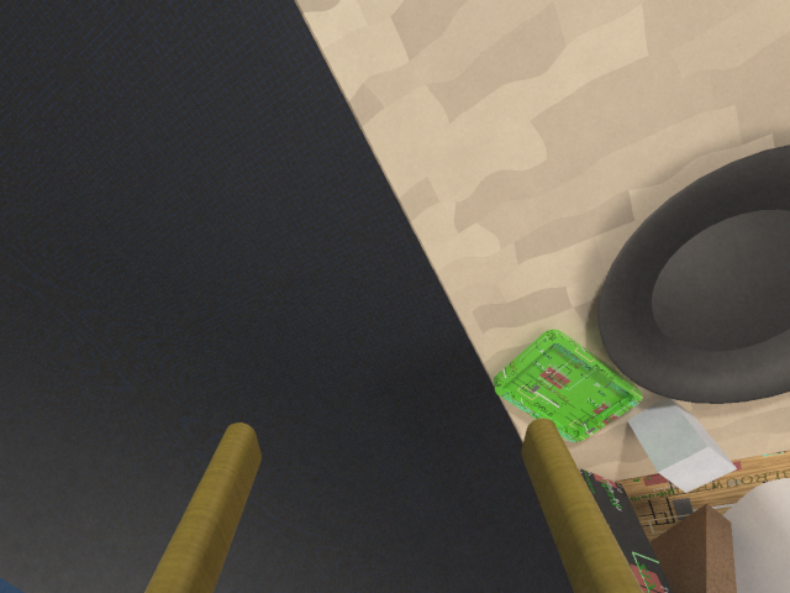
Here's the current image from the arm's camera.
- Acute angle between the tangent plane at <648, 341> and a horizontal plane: 20°
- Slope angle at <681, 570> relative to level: 53°
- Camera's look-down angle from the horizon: 62°
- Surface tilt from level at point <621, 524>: 90°
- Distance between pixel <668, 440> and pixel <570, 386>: 8.6 centimeters
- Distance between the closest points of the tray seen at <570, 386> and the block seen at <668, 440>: 2.2 centimeters
